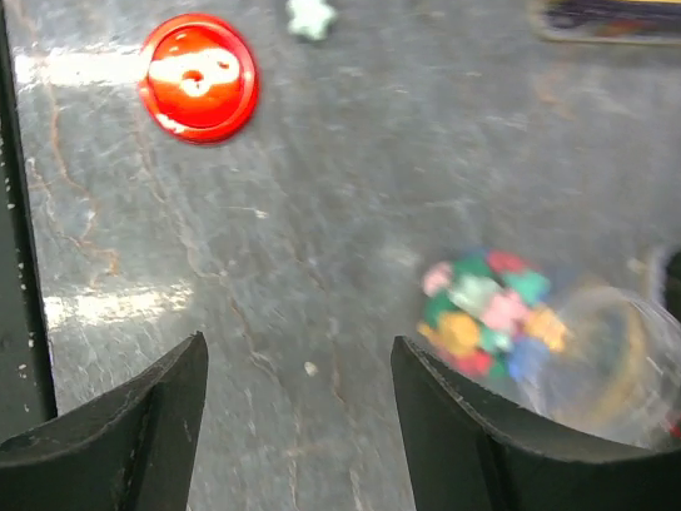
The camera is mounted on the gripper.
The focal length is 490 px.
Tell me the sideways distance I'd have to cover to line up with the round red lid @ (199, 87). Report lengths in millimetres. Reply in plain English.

The sideways correction needed to align the end effector with the round red lid @ (199, 87) is 53 mm left.

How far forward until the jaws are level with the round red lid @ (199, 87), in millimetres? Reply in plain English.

The forward offset of the round red lid @ (199, 87) from the gripper's fingertips along the gripper's axis is 165 mm.

